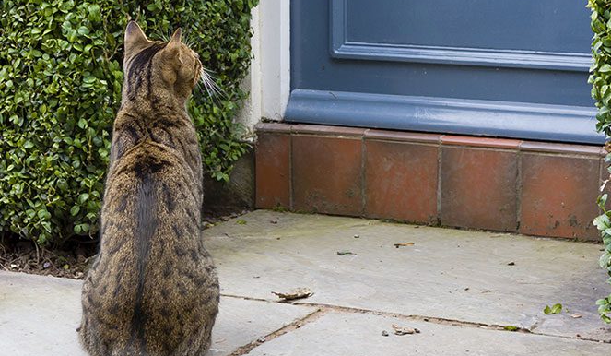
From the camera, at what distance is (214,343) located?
4624 mm

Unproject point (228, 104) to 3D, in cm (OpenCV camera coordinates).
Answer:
(-42, -40, 638)

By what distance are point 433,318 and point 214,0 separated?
2.24 meters

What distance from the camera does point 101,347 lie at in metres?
4.25

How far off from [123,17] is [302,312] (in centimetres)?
163

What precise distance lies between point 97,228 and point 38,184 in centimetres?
35

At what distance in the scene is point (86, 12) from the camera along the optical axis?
5.30 m

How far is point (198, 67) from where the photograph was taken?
4901 millimetres

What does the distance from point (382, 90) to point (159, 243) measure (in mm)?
2652

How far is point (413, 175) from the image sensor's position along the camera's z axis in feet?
20.8

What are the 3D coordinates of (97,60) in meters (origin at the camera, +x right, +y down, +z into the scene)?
(-0.96, -0.54, 5.37)

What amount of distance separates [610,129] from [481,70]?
189cm

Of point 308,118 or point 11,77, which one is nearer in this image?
point 11,77

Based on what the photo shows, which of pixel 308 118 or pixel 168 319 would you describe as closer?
pixel 168 319

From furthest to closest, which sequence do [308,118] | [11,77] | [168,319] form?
[308,118] > [11,77] > [168,319]

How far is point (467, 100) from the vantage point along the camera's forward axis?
6.36 m

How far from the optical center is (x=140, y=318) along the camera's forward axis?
4153mm

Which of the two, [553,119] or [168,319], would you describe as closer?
[168,319]

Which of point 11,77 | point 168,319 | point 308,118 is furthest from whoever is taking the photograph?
point 308,118

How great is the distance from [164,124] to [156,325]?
0.88 meters

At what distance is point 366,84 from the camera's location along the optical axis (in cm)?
662

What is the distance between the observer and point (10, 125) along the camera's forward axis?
5.63 m

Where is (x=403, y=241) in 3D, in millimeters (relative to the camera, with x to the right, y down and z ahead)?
(516, 334, 6118)
